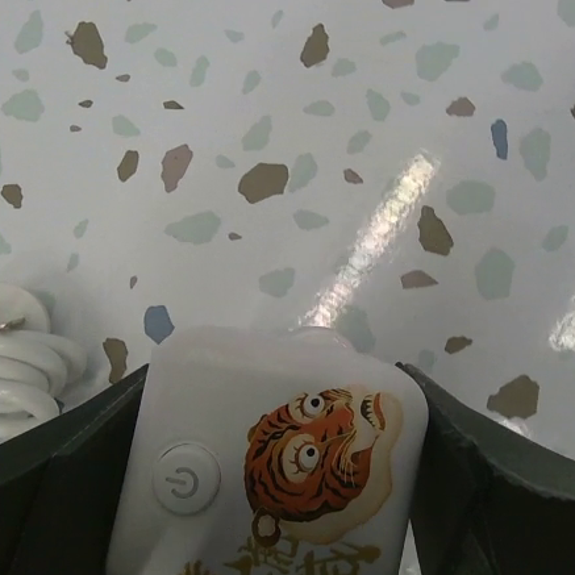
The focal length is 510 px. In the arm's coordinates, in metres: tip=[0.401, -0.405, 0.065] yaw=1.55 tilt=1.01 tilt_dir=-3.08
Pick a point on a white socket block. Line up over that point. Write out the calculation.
White socket block: at (274, 474)
Where the gripper would land: (278, 373)
Offset right in the image ≈ 0.009 m
Offset up in the image ≈ -0.018 m
Image right, in the arm's axes = (cos(yaw), sin(yaw)) = (cos(1.55), sin(1.55)) = (0.021, 1.000)
Image up, in the arm's axes = (-sin(yaw), cos(yaw)) = (-1.000, 0.021)
Move = offset right × image right + offset up × image up = 0.009 × (0.021, 1.000) + (-0.018) × (-1.000, 0.021) = (0.018, 0.009) m
Target = tip + move = (0.401, -0.405) + (0.018, 0.009) = (0.419, -0.396) m
Distance to move = √(0.018² + 0.009²) = 0.02012 m
Lined up already (within 0.02 m)? 0.02012 ≥ 0.02, so no
